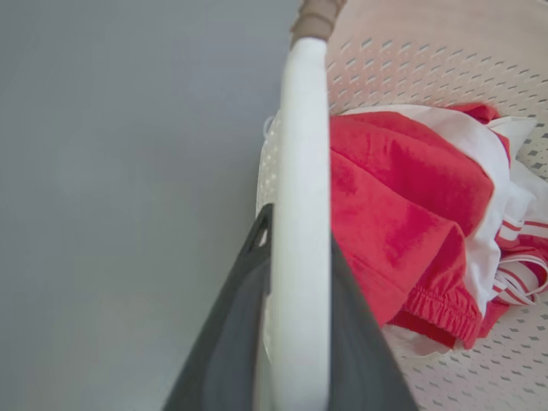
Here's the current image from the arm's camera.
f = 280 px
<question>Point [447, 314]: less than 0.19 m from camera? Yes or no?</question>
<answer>yes</answer>
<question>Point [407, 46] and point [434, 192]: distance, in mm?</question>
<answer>79 mm</answer>
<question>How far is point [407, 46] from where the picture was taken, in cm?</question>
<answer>14.0 cm</answer>
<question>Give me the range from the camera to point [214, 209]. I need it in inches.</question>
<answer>8.4 in</answer>
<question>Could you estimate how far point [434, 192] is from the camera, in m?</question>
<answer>0.148 m</answer>
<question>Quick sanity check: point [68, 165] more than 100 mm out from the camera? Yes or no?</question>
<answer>yes</answer>
